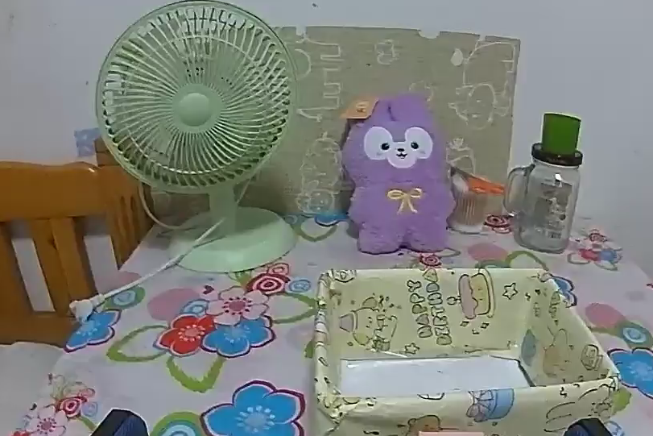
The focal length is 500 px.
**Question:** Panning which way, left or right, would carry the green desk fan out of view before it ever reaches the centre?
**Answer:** right

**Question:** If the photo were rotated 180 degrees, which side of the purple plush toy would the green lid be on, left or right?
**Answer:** left

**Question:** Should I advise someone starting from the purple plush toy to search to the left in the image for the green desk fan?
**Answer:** yes

